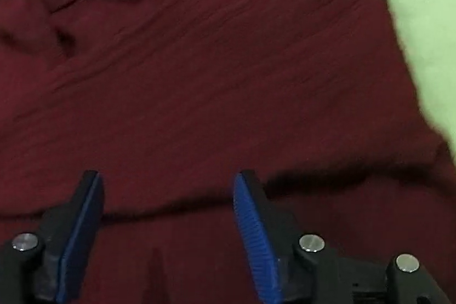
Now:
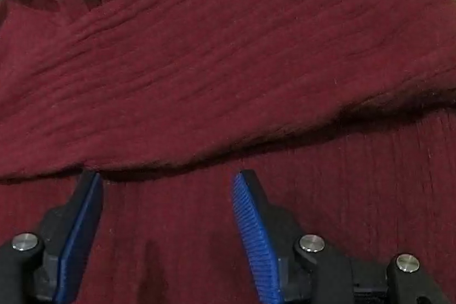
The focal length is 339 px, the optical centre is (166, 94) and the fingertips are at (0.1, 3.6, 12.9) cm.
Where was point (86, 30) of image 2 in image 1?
[61, 80]
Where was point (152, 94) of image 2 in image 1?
[121, 145]
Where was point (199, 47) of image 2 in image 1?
[164, 102]
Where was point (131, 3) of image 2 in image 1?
[102, 57]
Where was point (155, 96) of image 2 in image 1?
[124, 147]
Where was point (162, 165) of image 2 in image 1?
[134, 213]
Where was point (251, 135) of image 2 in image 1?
[213, 190]
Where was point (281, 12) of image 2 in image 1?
[237, 73]
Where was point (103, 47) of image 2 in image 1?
[76, 98]
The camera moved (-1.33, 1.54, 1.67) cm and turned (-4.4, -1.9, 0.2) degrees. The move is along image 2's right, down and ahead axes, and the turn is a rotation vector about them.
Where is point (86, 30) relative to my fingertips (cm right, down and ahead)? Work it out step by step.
In image 1: (61, 80)
Lens distortion: too large to triangulate
Depth by eye ≈ 22.4 cm
Right of the camera ≈ -5.5 cm
Down from the camera ≈ -4.4 cm
Offset = (right, down, depth) - fingertips = (-5.5, -4.4, 22.4) - (0.1, 3.6, 12.9) = (-5.6, -8.0, 9.5) cm
Between the fingers? no
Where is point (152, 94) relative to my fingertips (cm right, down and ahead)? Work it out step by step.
In image 1: (121, 145)
Lens distortion: small
Corrected for the turn = (121, 145) rotated by (4.4, 1.9, -0.2) degrees = (133, 119)
Parallax in y = 119 - 94 = 25 px
Pixels from centre = 119 - 94 = 25 px
Depth = (focal length · move down - pixels from centre · move ahead) / parallax = (339 · 1.54 - 25 · 1.67) / 25 = (522.06 - 41.75) / 25 = 480.31 / 25 = 19.2 cm
Right of the camera = (x - centre x) · depth / focal length = (152 - 166) · 19.2 / 339 = -0.8 cm
Down from the camera = (y - centre y) · depth / focal length = (94 - 94) · 19.2 / 339 = 0.0 cm
Offset = (right, down, depth) - fingertips = (-0.8, 0.0, 19.2) - (0.1, 3.6, 12.9) = (-0.9, -3.6, 6.3) cm
Between the fingers? no
